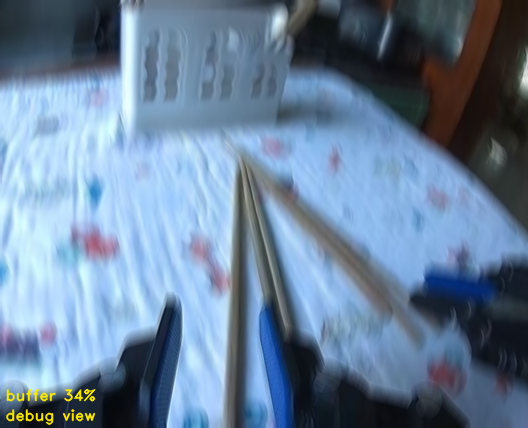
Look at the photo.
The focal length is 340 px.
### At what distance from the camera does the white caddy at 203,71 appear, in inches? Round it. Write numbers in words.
Thirteen inches

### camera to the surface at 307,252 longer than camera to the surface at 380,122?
No

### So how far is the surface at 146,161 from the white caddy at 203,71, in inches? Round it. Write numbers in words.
Four inches

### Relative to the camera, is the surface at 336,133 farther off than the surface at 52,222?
Yes

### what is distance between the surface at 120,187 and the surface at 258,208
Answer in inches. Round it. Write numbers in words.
Five inches

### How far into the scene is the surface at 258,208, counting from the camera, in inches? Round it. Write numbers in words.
Eleven inches

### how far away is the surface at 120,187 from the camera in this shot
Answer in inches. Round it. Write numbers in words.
Eleven inches

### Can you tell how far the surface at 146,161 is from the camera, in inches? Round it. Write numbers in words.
Twelve inches

